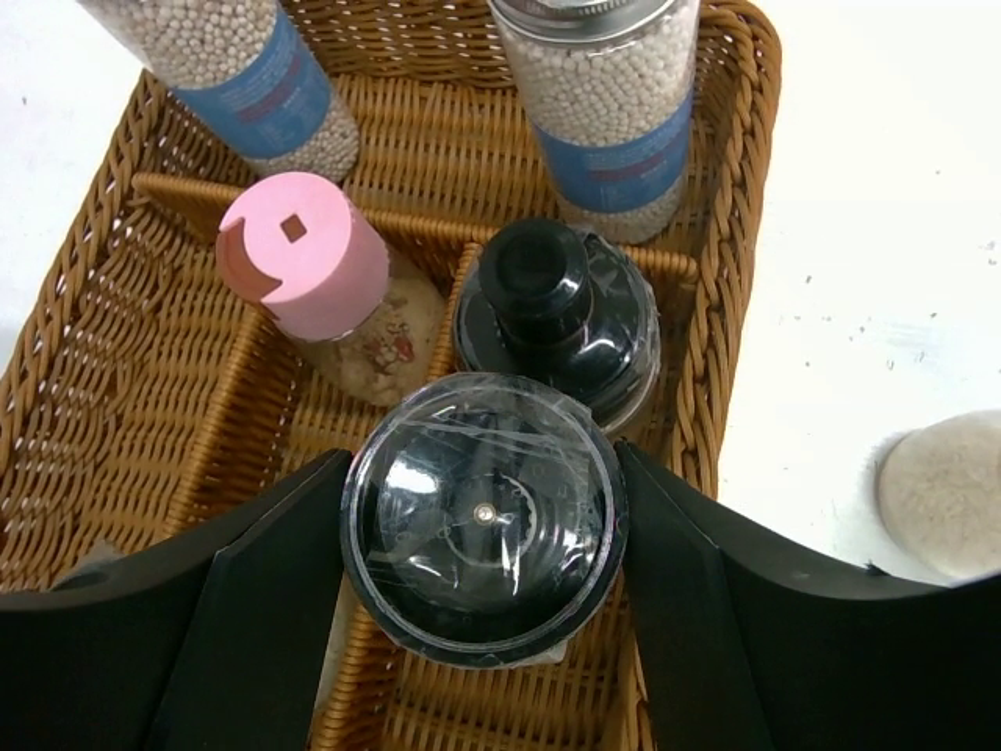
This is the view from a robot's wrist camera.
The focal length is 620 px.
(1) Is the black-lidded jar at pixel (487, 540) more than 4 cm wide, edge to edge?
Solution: Yes
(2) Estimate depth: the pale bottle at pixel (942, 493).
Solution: 22.3 cm
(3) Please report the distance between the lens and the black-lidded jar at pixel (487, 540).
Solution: 12.4 cm
